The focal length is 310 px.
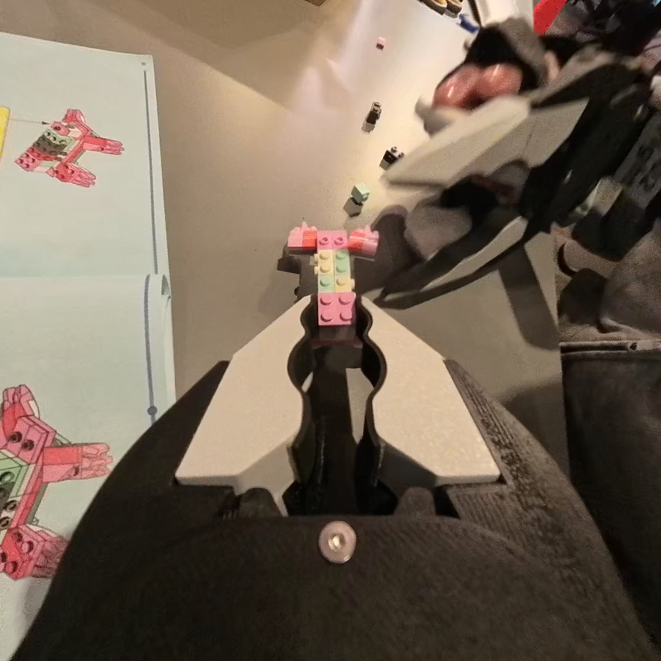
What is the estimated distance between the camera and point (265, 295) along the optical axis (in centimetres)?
17.4

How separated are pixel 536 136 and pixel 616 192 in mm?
221

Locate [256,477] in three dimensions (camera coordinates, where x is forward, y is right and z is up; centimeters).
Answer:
(6.5, -1.5, -3.1)

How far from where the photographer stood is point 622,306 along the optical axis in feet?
0.737

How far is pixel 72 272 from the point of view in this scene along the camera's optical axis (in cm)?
14.8

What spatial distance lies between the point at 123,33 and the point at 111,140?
116mm

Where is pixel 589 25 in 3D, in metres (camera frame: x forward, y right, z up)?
(3.375, 2.931, 3.430)

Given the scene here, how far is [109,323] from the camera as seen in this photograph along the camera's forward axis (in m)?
0.119

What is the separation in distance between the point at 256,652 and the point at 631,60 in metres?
0.237

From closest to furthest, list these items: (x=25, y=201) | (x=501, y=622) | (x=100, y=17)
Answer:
(x=501, y=622)
(x=25, y=201)
(x=100, y=17)

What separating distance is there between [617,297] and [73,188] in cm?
36.8

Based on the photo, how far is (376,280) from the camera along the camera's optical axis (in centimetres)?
20.2

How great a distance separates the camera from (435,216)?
0.207m

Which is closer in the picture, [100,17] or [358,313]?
[358,313]

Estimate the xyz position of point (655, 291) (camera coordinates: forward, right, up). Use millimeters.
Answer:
(207, 228, 27)

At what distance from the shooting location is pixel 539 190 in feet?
0.577

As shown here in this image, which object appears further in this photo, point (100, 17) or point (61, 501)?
point (100, 17)

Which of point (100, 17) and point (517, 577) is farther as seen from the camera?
point (100, 17)

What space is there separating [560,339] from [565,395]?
0.047 meters

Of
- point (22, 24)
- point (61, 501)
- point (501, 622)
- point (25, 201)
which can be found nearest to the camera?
point (501, 622)

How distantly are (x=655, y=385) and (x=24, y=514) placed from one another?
300 mm

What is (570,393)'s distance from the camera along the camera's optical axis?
8.33 inches

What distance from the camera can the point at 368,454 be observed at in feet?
0.497
